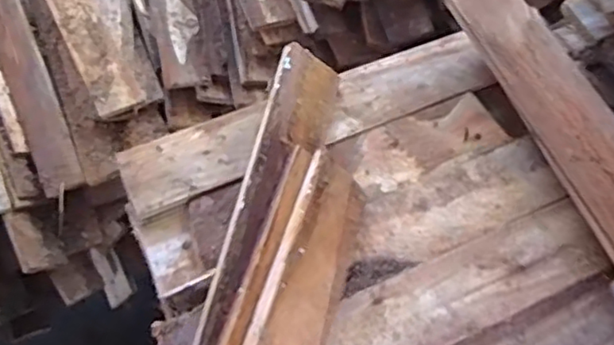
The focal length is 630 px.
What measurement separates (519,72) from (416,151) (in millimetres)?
128

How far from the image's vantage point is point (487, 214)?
2.034ft

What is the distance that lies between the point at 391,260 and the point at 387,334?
0.212 feet

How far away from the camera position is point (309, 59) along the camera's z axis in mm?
628

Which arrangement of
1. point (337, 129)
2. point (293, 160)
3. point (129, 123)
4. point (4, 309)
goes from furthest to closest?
point (4, 309)
point (129, 123)
point (337, 129)
point (293, 160)

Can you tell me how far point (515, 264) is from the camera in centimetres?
60.0

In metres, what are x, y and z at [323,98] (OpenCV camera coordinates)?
(0.016, -0.076, 0.634)

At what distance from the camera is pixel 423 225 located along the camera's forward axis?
610mm

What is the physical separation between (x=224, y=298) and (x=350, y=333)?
126 millimetres

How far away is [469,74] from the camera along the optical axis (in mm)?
689

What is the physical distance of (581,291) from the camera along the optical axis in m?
0.595

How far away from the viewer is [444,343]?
0.566 meters

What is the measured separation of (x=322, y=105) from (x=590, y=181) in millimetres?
251

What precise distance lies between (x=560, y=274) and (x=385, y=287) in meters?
0.159

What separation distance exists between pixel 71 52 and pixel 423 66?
24.08 inches

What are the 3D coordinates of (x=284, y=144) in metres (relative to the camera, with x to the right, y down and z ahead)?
(-0.021, -0.027, 0.577)

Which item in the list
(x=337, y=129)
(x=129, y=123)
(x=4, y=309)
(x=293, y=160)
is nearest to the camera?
(x=293, y=160)

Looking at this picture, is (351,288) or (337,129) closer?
(351,288)

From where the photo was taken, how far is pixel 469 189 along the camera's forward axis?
63.0cm

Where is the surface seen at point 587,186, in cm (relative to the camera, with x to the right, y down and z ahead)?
(24.8, 1.0, 58.8)

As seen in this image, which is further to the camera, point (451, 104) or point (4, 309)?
point (4, 309)

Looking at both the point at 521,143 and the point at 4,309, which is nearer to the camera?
the point at 521,143

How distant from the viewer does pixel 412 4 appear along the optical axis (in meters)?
0.989
